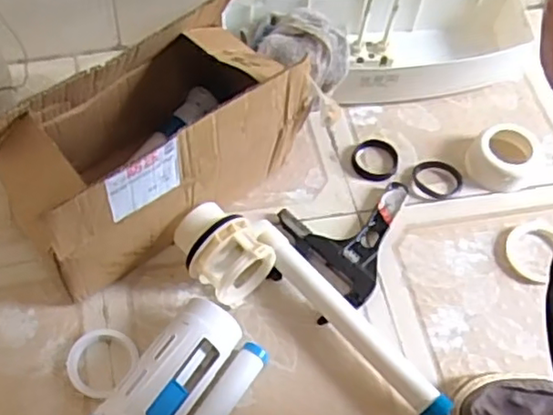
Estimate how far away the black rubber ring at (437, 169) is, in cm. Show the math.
Edge pixels: (410, 180), (463, 180)
Real span ≈ 6.1 cm
Apparent span = 463 - 410 = 53 px
Focal length ≈ 620 px
Distance = focal length · real span / apparent span = 620 · 6.1 / 53 = 71.4 cm
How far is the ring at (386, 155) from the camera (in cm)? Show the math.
Edge pixels: (350, 160), (398, 160)
Real span ≈ 5.8 cm
Apparent span = 398 - 350 = 48 px
Distance = focal length · real span / apparent span = 620 · 5.8 / 48 = 74.9 cm
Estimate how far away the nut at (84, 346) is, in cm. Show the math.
Edge pixels: (122, 333), (75, 390)
Real span ≈ 7.6 cm
Apparent span = √((122 - 75)² + (390 - 333)²) = 74 px
Distance = focal length · real span / apparent span = 620 · 7.6 / 74 = 63.7 cm
